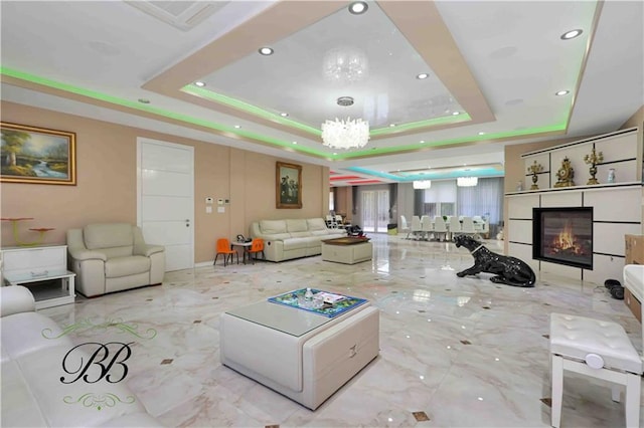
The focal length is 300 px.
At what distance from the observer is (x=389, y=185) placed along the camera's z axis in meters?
16.1

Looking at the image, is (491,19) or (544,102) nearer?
(491,19)

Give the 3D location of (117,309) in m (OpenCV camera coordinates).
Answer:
(-2.61, 1.22, 3.76)

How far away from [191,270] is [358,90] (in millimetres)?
4791

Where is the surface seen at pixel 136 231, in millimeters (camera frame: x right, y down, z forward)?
(-3337, 316, 5309)

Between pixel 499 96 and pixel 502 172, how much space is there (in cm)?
908

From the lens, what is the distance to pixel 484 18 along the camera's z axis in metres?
2.57

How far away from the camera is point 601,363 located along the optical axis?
1620 millimetres

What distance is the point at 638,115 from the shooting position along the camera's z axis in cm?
457

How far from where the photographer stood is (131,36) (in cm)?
292

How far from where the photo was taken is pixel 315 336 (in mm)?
1999

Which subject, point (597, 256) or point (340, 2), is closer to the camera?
point (340, 2)

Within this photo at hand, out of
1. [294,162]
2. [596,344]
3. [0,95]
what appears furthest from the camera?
[294,162]

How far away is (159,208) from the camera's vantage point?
5.89m

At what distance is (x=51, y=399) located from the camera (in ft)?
4.17

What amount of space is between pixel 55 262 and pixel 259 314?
368cm

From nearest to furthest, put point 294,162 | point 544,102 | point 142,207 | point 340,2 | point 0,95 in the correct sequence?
point 340,2
point 0,95
point 544,102
point 142,207
point 294,162

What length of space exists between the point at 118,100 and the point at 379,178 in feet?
36.2

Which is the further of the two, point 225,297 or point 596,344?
point 225,297

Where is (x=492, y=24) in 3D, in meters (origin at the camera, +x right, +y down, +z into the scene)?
(1.54, -1.71, 2.66)

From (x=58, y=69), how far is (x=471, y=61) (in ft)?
16.1

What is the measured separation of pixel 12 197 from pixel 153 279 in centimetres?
219

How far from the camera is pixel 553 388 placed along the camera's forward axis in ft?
5.70
